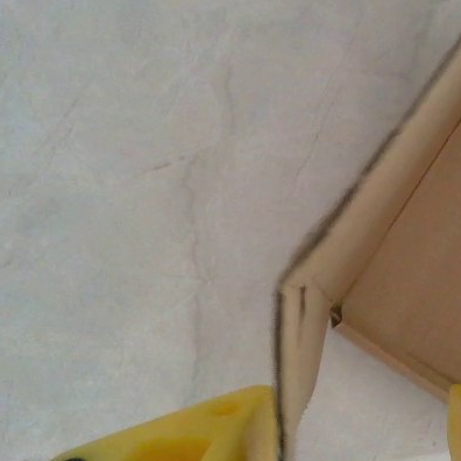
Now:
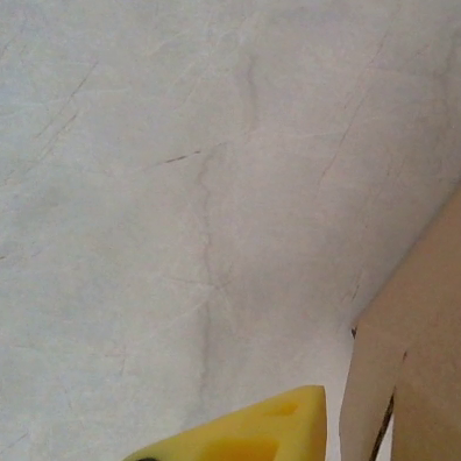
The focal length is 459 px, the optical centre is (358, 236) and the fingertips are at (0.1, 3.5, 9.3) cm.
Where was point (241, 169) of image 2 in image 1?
[222, 171]
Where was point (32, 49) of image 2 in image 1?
[29, 75]
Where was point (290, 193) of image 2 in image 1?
[268, 191]
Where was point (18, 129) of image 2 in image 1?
[19, 147]
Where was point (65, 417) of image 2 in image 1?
[71, 405]
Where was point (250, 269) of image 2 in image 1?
[235, 262]
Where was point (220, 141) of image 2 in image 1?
[202, 147]
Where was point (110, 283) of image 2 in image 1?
[106, 282]
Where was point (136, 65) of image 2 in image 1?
[123, 84]
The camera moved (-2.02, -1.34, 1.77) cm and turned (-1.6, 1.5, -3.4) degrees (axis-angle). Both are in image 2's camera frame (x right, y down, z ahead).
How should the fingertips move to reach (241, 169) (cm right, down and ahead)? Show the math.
In image 1: (222, 171)
Lens distortion: small
Corrected for the turn = (222, 171) rotated by (1.6, -1.5, 3.4) degrees = (213, 149)
Parallax in x = 213 - 241 = -28 px
Pixels from centre = 213 - 358 = -145 px
Depth = (focal length * move right - pixels from centre * move ahead) / parallax = (459 * (-2.02) - (-145) * 1.77) / (-28) = (-927.18 - (-256.65)) / (-28) = -670.53 / (-28) = 23.9 cm
Right of the camera = (x - centre x) * depth / focal length = (241 - 358) * 23.9 / 459 = -6.1 cm
Down from the camera = (y - centre y) * depth / focal length = (169 - 236) * 23.9 / 459 = -3.5 cm
Offset = (right, down, depth) - fingertips = (-6.1, -3.5, 23.9) - (0.1, 3.5, 9.3) = (-6.2, -7.0, 14.6) cm
Between the fingers? no
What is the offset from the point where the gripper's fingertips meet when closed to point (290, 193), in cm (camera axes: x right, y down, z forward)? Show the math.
In image 1: (268, 191)
Lens distortion: small
Corrected for the turn = (268, 191) rotated by (1.6, -1.5, 3.4) degrees = (258, 172)
Parallax in x = 258 - 290 = -32 px
Pixels from centre = 258 - 358 = -100 px
Depth = (focal length * move right - pixels from centre * move ahead) / parallax = (459 * (-2.02) - (-100) * 1.77) / (-32) = (-927.18 - (-177)) / (-32) = -750.18 / (-32) = 23.4 cm
Right of the camera = (x - centre x) * depth / focal length = (290 - 358) * 23.4 / 459 = -3.5 cm
Down from the camera = (y - centre y) * depth / focal length = (193 - 236) * 23.4 / 459 = -2.2 cm
Offset = (right, down, depth) - fingertips = (-3.5, -2.2, 23.4) - (0.1, 3.5, 9.3) = (-3.6, -5.7, 14.1) cm
Between the fingers? no
